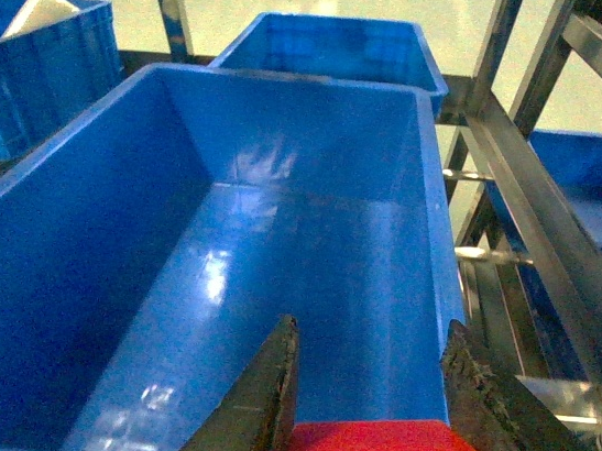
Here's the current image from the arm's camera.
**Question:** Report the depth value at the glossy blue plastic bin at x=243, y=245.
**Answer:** It's 0.565 meters away.

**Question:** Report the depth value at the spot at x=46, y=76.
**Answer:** It's 0.761 meters away.

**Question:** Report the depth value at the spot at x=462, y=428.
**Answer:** It's 0.084 meters away.

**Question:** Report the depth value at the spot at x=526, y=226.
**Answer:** It's 0.634 meters away.

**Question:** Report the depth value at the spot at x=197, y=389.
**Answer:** It's 0.408 meters away.

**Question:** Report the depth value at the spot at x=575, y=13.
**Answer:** It's 0.730 meters away.

